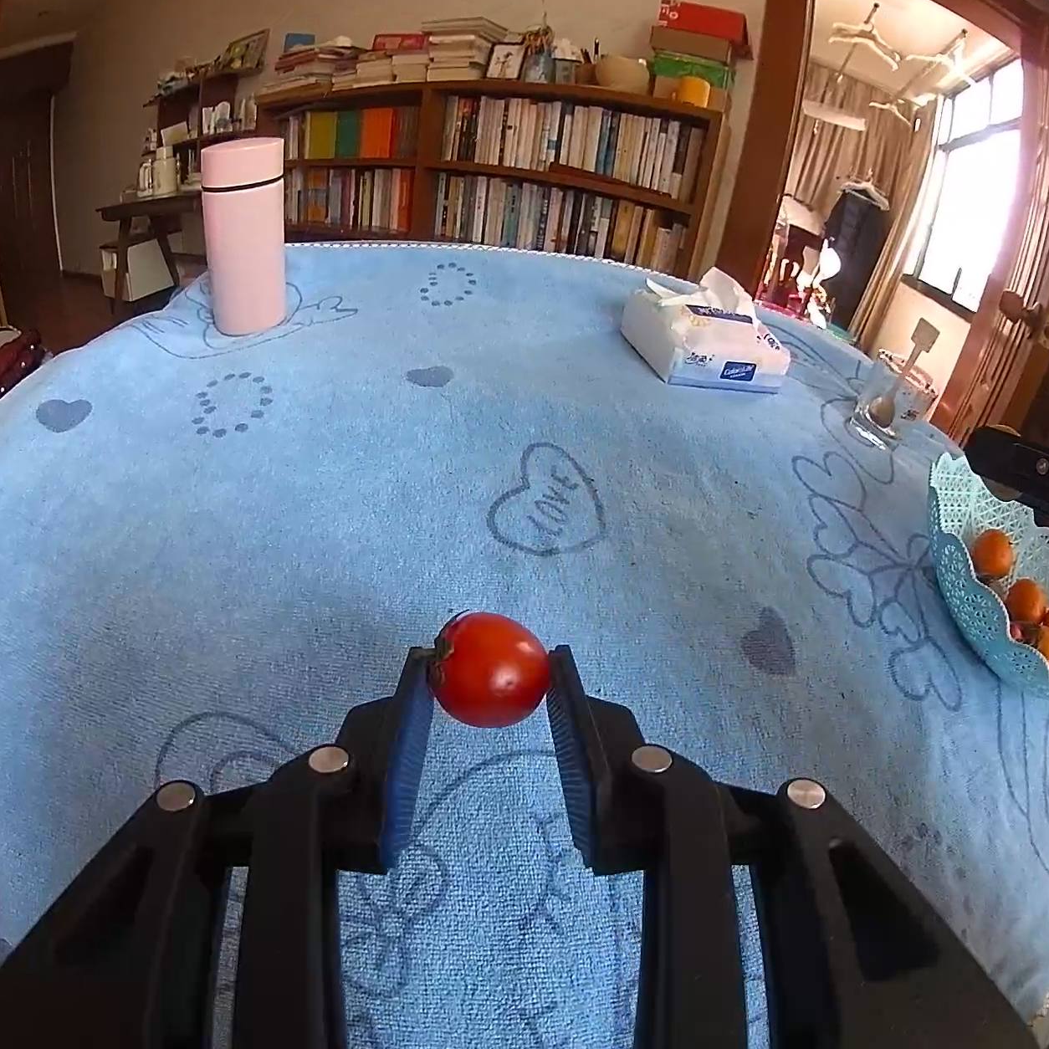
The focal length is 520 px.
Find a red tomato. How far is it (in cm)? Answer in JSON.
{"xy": [487, 671], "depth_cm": 10.6}
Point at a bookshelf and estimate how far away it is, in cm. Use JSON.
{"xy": [683, 210], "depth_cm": 100.3}
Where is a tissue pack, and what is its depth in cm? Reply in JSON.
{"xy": [696, 342], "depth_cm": 34.4}
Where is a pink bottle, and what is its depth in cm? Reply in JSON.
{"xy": [241, 172], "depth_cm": 26.5}
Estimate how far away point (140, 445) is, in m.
0.222
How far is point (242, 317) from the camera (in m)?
0.353
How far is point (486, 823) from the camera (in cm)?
14.1
